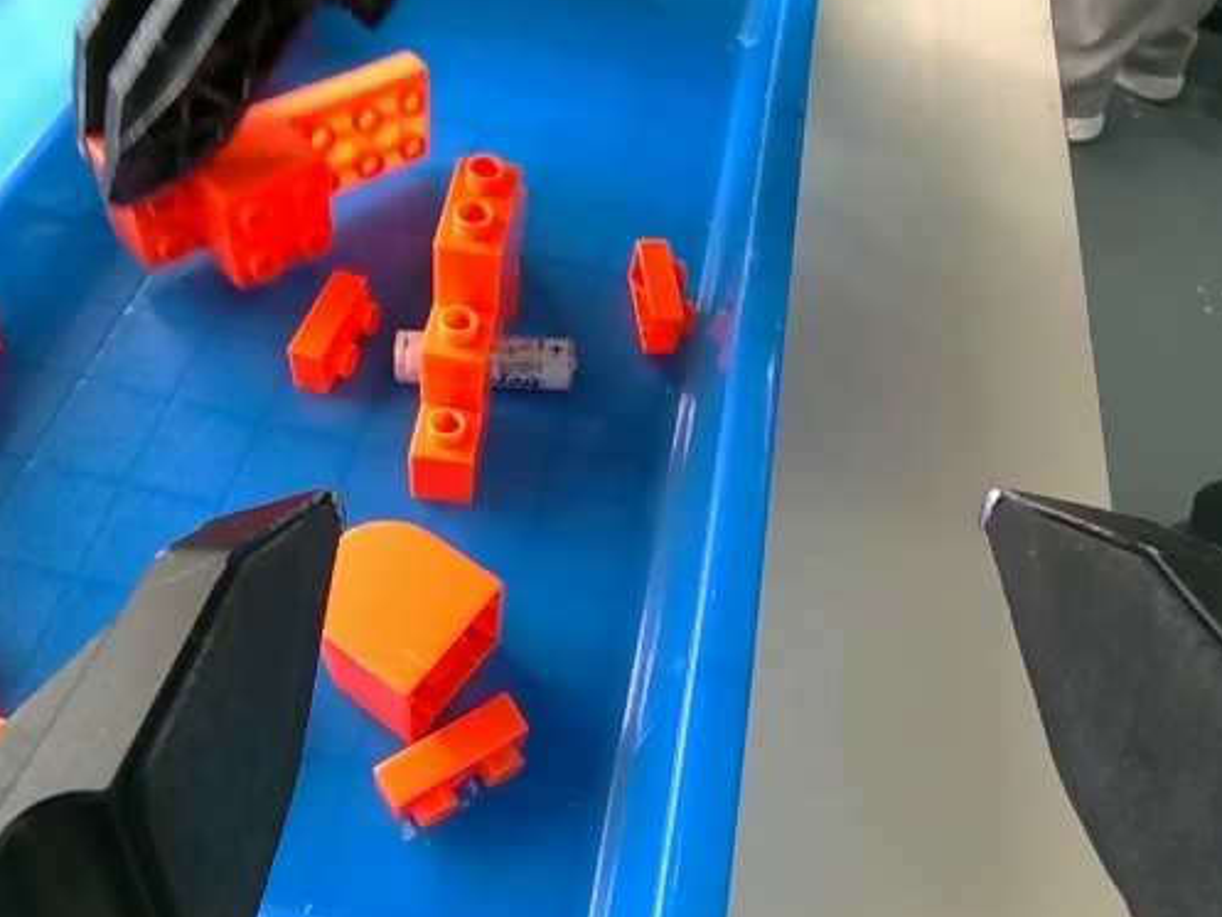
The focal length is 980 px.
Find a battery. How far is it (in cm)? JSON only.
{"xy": [524, 362], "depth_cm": 23.7}
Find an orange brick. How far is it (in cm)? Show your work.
Location: (421, 780)
Edges: (389, 803), (524, 727)
Apparent size = sqrt((524 - 389)^2 + (803 - 727)^2) = 155 px
True size ≈ 2.8 cm
Distance from the camera = focal length * true size / apparent size = 980 * 2.8 / 155 = 17.7 cm
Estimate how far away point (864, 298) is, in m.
0.285
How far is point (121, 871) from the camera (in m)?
0.061
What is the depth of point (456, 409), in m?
0.214
